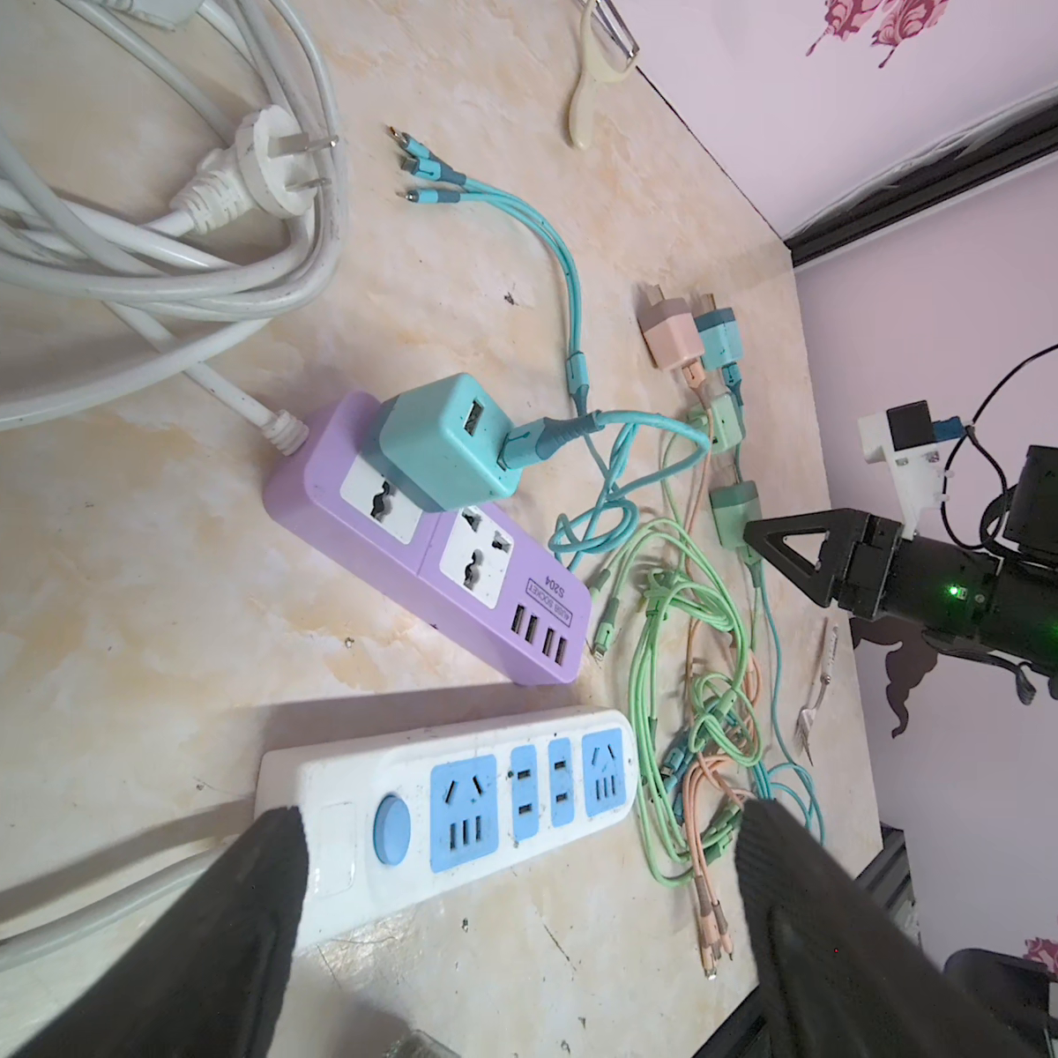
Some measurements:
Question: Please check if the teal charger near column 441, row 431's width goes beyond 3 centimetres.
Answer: yes

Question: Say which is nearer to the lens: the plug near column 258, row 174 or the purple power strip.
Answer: the plug

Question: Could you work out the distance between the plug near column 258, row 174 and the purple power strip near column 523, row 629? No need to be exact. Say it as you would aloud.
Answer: nineteen centimetres

